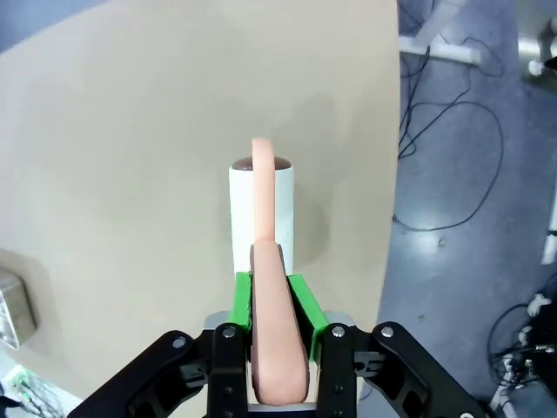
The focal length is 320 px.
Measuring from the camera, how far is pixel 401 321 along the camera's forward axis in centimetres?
117.5

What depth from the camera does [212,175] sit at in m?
0.285

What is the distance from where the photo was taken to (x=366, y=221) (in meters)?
0.271

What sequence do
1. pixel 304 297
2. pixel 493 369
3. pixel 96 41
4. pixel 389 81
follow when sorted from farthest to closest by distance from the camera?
pixel 493 369 > pixel 96 41 > pixel 389 81 > pixel 304 297

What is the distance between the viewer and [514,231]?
1.009m

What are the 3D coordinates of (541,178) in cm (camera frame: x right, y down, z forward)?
(104.7, -14.8, 94.1)

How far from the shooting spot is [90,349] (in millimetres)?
374

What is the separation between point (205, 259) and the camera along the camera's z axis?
0.306 metres

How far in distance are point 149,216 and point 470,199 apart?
1113 millimetres

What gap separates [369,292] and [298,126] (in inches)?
6.50

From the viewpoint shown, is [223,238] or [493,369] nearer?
[223,238]

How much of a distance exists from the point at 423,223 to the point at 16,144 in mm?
1183

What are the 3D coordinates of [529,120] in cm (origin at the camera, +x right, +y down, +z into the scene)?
(96.9, -36.6, 90.6)

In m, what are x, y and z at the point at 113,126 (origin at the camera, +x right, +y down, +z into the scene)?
(-0.176, -0.093, 0.293)

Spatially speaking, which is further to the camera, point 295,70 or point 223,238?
point 223,238

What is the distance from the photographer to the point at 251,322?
0.428 ft

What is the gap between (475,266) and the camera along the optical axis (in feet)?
3.522

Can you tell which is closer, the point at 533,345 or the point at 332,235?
the point at 332,235

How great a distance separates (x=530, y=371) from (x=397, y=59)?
162.2 cm

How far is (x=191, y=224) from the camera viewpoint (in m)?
0.300

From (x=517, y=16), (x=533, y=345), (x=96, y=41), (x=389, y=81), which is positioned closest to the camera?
(x=389, y=81)

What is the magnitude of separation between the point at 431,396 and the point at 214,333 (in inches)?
3.25

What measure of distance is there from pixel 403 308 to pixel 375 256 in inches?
40.57
